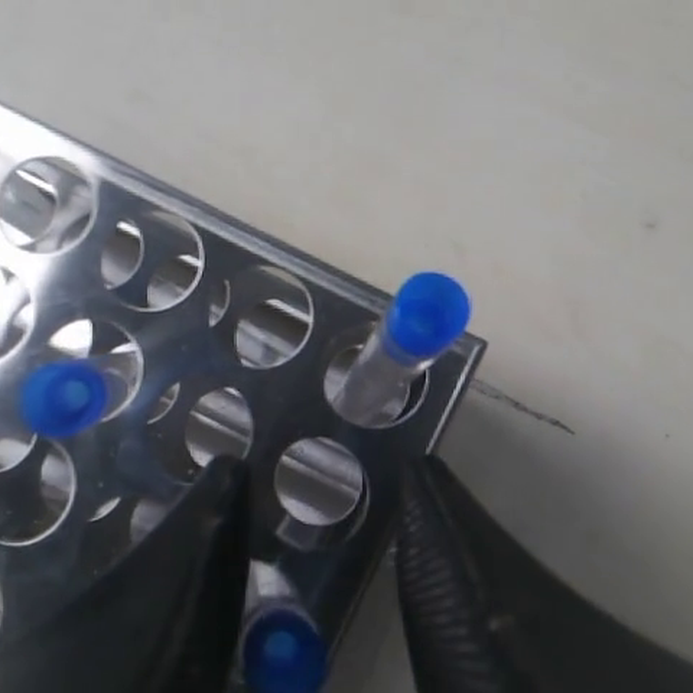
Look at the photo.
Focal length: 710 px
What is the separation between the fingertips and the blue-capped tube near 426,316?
Roughly 3.8 cm

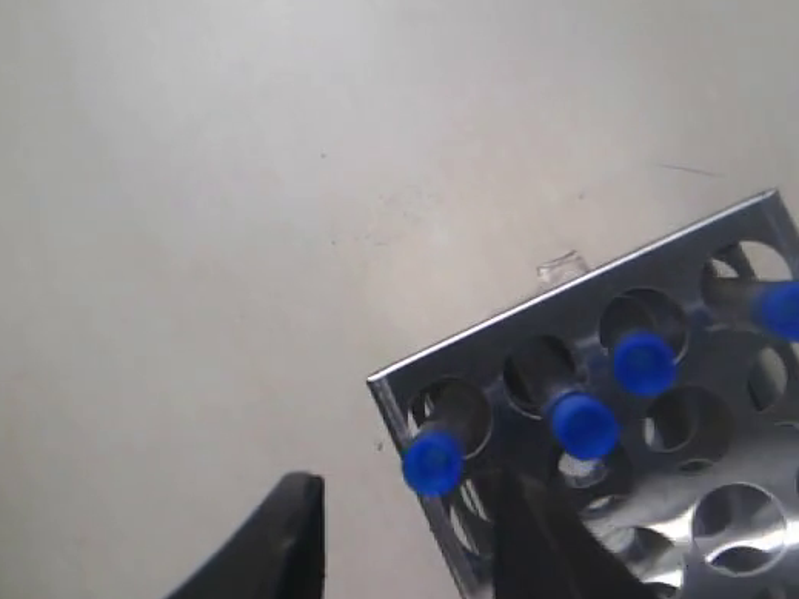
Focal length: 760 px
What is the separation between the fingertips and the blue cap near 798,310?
Roughly 8.5 cm

